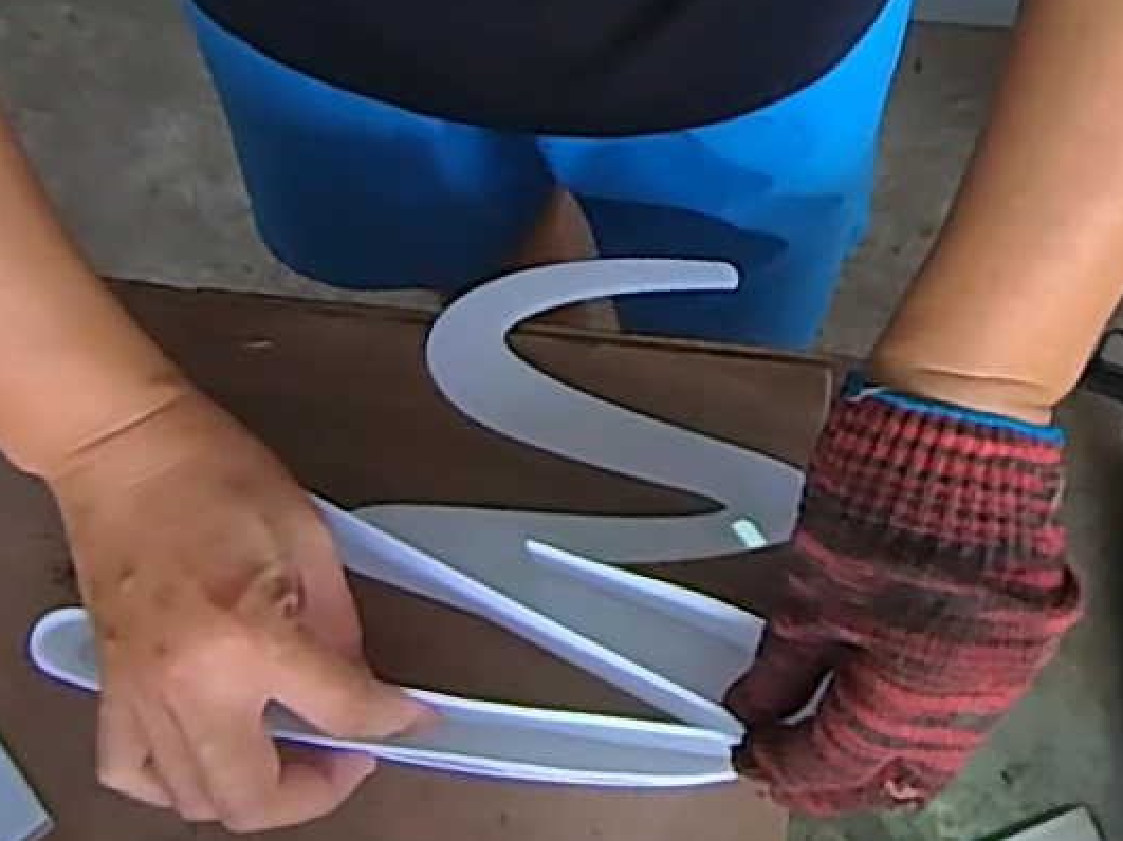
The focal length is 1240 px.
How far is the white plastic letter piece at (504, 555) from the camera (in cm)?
47.1
